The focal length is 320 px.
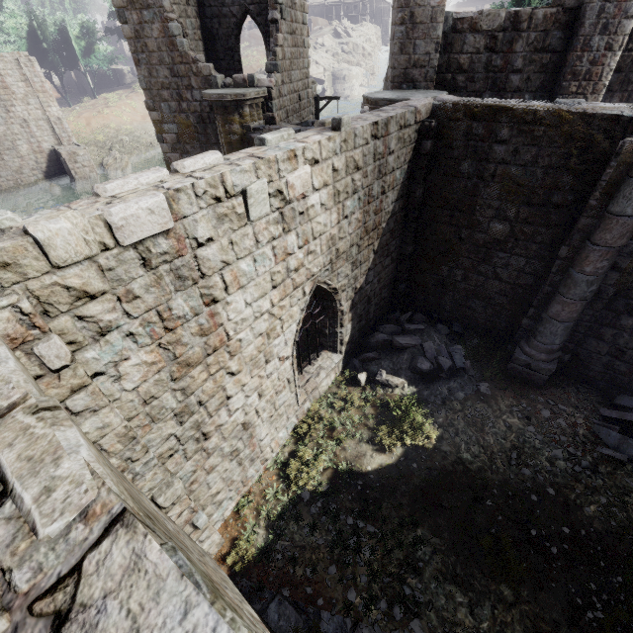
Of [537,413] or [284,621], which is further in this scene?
[537,413]

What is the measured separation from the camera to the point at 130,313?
11.6ft

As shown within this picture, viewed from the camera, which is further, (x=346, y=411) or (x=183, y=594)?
(x=346, y=411)

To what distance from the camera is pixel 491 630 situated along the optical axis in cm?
555

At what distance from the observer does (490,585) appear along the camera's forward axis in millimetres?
5988

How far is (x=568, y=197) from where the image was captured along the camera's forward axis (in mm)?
7039

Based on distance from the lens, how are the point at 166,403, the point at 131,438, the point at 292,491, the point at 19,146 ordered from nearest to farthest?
the point at 131,438, the point at 166,403, the point at 292,491, the point at 19,146

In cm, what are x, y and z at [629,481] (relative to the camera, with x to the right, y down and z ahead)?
(701, 369, 709)

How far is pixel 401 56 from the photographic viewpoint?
9.38 metres

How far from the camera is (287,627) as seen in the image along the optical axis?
225 inches

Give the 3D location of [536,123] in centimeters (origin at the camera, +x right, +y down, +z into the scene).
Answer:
(462, -406, 665)

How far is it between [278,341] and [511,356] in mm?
6939

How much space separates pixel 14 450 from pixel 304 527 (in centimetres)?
708

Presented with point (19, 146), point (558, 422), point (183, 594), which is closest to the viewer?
point (183, 594)

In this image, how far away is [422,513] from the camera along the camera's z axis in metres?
6.89

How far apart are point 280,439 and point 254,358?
3197mm

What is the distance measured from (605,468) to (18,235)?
11161 millimetres

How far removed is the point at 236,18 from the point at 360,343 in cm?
1753

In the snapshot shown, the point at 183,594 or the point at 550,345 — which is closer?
the point at 183,594

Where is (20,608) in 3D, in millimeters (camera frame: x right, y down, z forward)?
(-760, 750, 812)

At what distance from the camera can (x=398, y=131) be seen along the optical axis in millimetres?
6832

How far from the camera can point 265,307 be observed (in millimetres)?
5398

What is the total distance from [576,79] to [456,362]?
9.04 meters
